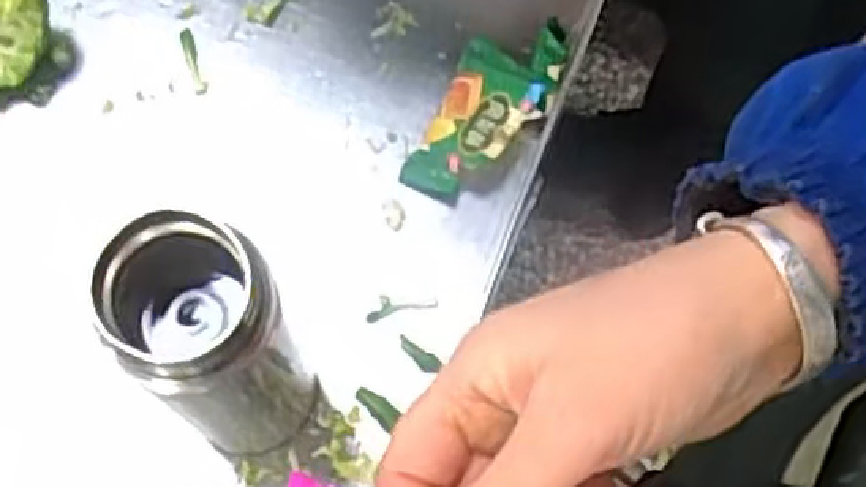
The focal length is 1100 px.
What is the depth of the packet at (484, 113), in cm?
54.0
